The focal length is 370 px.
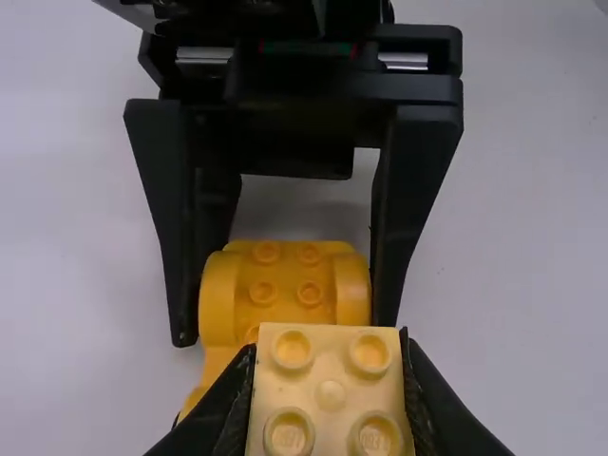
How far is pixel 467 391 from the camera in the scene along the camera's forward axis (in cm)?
13.6

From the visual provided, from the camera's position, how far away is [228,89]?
0.361 feet

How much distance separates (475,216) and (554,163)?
7.1 cm

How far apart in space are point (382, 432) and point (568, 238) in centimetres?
16.0

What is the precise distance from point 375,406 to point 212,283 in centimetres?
6.8

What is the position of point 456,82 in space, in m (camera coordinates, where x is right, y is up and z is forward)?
(0.042, 0.043, 0.107)

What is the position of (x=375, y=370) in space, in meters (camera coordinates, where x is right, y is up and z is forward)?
(0.013, -0.029, 0.077)

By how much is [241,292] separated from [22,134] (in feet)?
0.549

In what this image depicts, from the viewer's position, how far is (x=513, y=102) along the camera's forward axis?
0.246 m

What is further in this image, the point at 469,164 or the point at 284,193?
the point at 469,164

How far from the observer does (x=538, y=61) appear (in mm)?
280

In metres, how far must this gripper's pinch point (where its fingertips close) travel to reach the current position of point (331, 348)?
0.016

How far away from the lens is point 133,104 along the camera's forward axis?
111 mm

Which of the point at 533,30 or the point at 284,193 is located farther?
the point at 533,30

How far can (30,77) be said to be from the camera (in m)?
0.227

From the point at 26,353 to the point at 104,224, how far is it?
0.059 meters

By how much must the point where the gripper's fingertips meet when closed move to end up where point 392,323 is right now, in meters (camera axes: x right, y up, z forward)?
(0.025, 0.005, 0.022)

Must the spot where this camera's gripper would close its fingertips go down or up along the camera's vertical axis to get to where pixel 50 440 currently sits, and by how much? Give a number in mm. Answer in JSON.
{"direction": "down", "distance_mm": 33}

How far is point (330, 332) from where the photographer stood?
84 millimetres

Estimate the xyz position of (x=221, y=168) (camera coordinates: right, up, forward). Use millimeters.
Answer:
(-35, 24, 144)

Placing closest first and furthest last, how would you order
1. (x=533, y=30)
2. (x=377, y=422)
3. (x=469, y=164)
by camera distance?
(x=377, y=422) → (x=469, y=164) → (x=533, y=30)

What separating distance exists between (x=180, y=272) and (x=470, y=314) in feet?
0.381

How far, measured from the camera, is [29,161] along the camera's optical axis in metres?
0.187

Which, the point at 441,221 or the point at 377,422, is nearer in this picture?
the point at 377,422

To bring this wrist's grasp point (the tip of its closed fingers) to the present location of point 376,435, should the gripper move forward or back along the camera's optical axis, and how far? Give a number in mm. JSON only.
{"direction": "back", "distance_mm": 22}

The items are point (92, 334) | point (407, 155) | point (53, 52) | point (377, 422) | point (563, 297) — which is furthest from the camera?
point (53, 52)

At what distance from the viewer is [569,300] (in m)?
0.161
